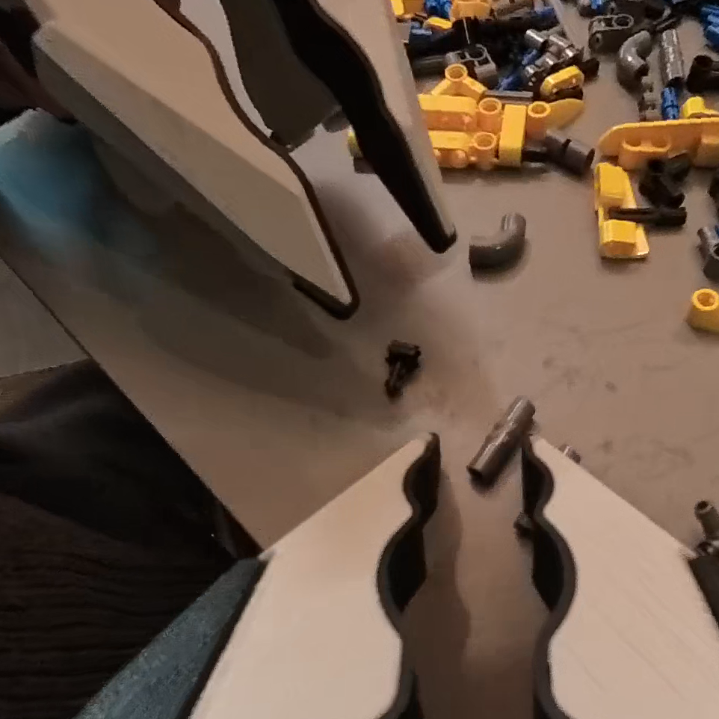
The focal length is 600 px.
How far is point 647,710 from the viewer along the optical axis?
0.058 metres

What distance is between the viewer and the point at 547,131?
206 mm

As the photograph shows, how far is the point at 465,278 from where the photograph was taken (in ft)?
0.621

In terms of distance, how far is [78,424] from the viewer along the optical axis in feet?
1.132

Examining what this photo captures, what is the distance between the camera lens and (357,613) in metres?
0.081

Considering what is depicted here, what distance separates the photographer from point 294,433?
0.561 ft

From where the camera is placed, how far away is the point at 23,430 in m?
0.355

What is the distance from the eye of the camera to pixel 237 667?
0.075 m

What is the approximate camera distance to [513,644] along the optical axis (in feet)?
0.411
